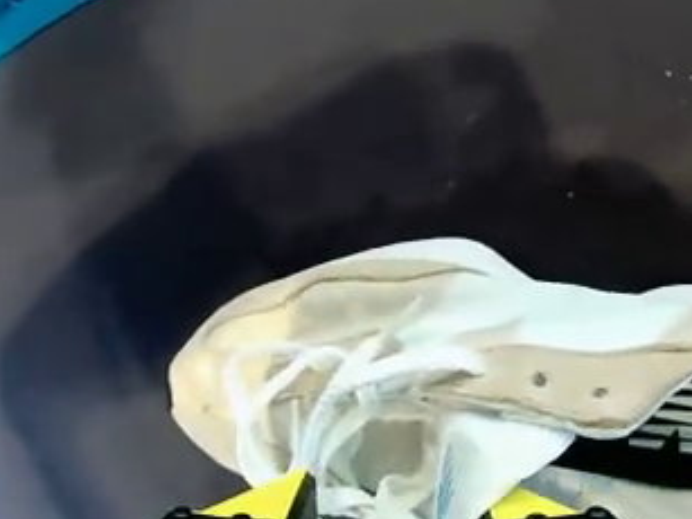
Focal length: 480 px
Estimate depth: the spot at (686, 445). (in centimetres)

Roughly 13.4 centimetres.

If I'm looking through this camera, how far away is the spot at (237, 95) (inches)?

Its depth is about 9.4 inches.

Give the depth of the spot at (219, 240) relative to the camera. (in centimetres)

Somewhere near 24.5 centimetres.

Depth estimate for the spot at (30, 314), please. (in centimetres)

That's 32.5 centimetres.

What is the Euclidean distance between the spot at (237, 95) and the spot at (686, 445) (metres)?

Best guess: 0.262 metres.

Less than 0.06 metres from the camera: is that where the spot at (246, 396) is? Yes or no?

No.

